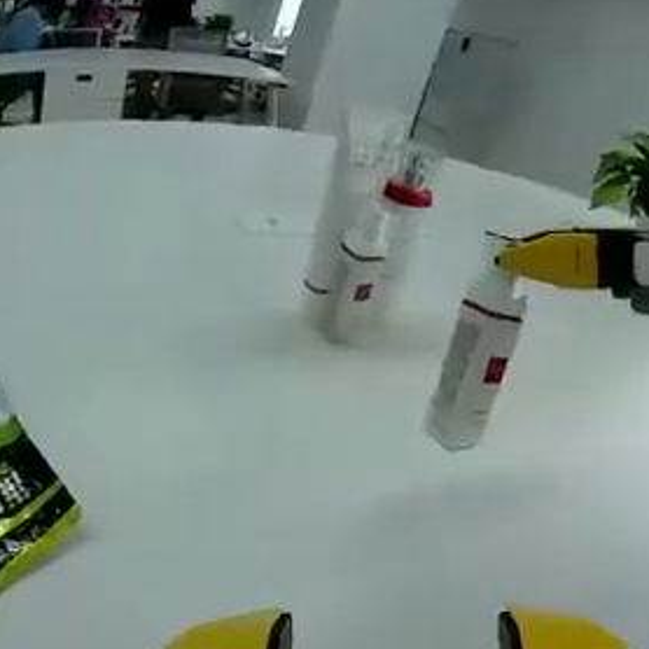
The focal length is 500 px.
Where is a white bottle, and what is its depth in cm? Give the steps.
Location: (477, 365)
Endpoints: (448, 350), (506, 368)
Apparent size = sqrt((506 - 448)**2 + (368 - 350)**2) = 61 px
Actual size ~ 3.3 cm
Depth = focal length * actual size / apparent size = 500 * 3.3 / 61 = 27.0 cm
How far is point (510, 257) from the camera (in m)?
0.23
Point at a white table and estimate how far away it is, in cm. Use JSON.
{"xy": [157, 335], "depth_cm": 34.8}
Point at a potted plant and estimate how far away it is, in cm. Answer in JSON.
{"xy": [645, 171], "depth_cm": 88.7}
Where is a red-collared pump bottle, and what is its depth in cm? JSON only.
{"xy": [374, 255], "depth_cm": 36.3}
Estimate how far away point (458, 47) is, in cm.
297.0
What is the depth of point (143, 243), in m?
0.44
